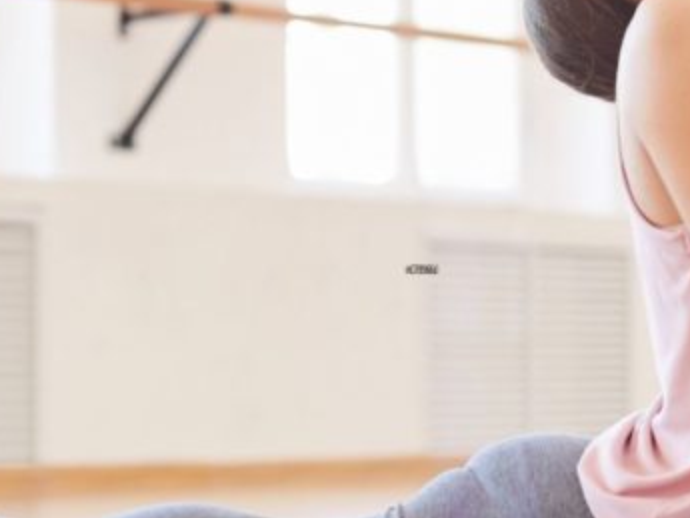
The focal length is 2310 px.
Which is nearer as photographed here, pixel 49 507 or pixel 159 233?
pixel 49 507

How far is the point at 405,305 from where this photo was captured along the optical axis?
254 inches

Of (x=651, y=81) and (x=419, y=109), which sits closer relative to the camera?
(x=651, y=81)

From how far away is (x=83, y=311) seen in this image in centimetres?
582

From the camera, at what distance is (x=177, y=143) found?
6294 millimetres

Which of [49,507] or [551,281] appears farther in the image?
[551,281]

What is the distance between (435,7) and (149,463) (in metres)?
2.04

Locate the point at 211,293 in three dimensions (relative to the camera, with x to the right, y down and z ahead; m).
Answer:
(-0.35, 0.09, 6.05)

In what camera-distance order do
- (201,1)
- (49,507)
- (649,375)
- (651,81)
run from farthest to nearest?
1. (649,375)
2. (201,1)
3. (49,507)
4. (651,81)

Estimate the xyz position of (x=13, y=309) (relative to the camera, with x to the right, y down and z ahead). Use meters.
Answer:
(-0.82, 0.12, 5.74)

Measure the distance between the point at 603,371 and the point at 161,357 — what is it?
64.1 inches

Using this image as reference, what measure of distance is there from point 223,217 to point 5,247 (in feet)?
2.10

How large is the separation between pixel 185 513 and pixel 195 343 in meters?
4.07

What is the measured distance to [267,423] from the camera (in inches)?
241

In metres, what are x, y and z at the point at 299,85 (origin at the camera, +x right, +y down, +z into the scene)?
(-0.14, -0.51, 6.83)

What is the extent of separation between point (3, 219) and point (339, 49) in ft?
5.12

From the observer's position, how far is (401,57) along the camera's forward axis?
23.3 feet

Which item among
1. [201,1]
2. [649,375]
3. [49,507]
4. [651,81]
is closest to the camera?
[651,81]

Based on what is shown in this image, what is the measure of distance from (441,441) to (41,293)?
1387mm

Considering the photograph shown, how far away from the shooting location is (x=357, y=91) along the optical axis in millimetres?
6997

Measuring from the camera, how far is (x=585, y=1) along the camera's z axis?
1.51 metres

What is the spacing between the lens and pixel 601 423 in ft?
22.9

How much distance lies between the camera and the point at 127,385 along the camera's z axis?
19.3 feet
